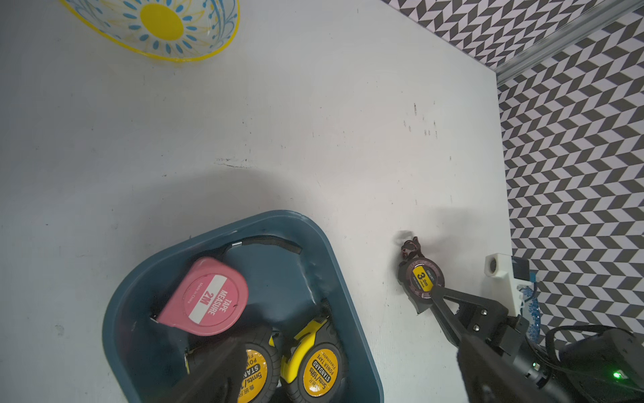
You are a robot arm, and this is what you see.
Operator: I'm about to grab the small pink tape measure. How wide is it?
1: 5.7 cm
2: 12.3 cm
3: 1.2 cm
4: 2.6 cm
Robot: 1
